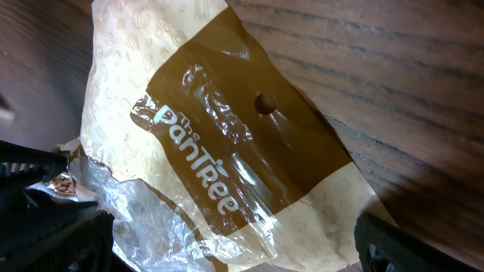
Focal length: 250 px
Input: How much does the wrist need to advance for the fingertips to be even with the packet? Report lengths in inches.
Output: Roughly 0.9 inches
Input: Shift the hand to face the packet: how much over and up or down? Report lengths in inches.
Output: 0.6 inches to the left, 1.3 inches up
